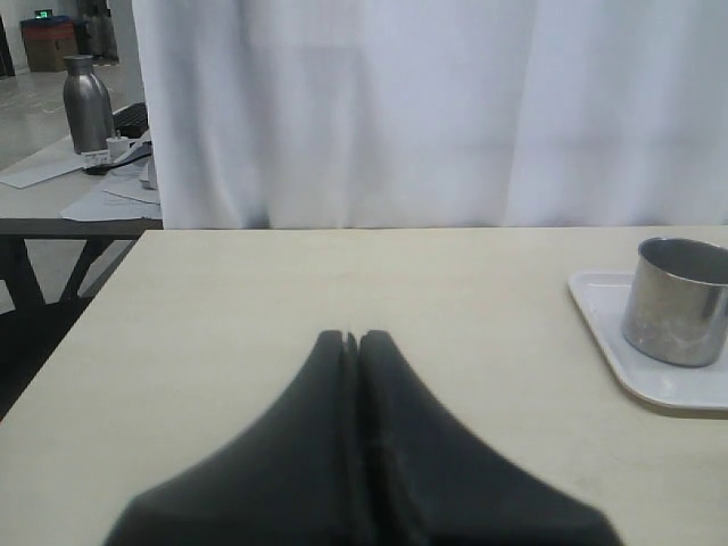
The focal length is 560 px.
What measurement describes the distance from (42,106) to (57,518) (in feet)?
13.821

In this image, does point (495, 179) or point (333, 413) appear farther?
point (495, 179)

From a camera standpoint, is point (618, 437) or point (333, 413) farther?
point (618, 437)

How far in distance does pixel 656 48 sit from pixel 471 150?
8.57 inches

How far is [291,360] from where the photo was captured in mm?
465

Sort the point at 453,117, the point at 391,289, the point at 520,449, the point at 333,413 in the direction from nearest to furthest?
the point at 333,413 < the point at 520,449 < the point at 391,289 < the point at 453,117

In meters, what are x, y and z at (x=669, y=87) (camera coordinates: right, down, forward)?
(0.340, -0.178, 0.625)

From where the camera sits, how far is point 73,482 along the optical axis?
356 millimetres

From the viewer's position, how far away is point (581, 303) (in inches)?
20.97

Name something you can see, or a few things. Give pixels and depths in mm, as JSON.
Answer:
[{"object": "tray", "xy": [671, 393], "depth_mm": 425}, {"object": "steel bottle", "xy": [87, 105], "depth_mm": 931}, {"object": "mug", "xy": [679, 300], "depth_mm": 434}]

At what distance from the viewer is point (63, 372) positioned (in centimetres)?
45.4

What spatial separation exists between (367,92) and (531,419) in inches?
15.08

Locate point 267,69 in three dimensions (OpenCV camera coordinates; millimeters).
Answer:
(-101, -192, 607)

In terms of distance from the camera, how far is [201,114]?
0.630 m

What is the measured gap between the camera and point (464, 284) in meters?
0.575

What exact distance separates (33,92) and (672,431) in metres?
4.879

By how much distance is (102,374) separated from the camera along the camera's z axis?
1.479 feet

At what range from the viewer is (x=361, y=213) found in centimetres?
69.2
